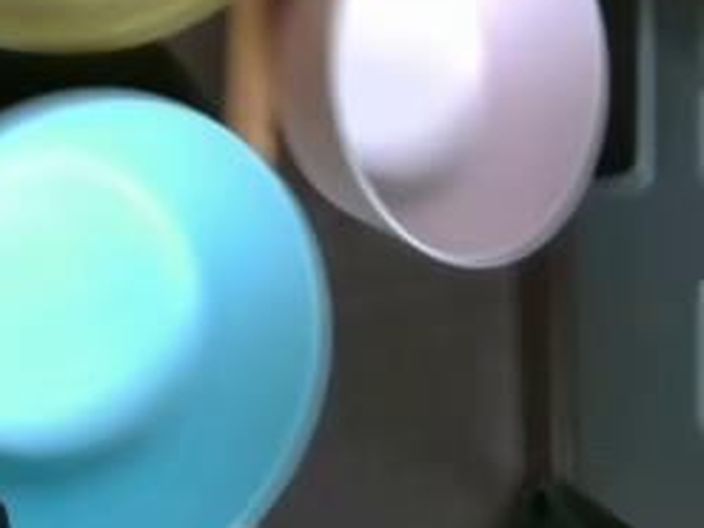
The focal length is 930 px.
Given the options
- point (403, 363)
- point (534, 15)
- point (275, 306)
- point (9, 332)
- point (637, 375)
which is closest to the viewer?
point (9, 332)

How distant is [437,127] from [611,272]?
106 millimetres

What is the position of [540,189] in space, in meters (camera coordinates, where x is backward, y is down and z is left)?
(-0.312, -0.025, -0.061)

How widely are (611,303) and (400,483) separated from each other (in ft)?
0.377

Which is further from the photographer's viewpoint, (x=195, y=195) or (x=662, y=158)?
(x=662, y=158)

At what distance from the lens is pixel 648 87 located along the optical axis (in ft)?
1.193

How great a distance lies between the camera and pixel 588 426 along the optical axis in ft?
1.323

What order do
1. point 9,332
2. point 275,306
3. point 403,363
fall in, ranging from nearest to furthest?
point 9,332 < point 275,306 < point 403,363

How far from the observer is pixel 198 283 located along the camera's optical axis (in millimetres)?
275

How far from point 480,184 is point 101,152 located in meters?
0.134

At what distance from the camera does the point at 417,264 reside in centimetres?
34.2

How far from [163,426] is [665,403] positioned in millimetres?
206

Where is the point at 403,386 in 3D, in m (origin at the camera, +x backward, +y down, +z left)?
(-0.342, 0.044, -0.017)

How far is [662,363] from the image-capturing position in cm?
37.6

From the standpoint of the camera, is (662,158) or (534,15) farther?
(662,158)

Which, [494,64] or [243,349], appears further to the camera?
[494,64]

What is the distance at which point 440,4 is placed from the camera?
12.62 inches

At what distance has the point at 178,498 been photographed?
25.4 cm

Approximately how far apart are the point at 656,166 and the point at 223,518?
0.713 ft

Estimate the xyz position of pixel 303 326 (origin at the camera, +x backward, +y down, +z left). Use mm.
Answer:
(-273, 18, 15)

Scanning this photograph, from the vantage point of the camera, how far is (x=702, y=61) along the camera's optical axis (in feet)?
1.140

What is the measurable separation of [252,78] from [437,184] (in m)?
0.076

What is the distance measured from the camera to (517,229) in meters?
0.302
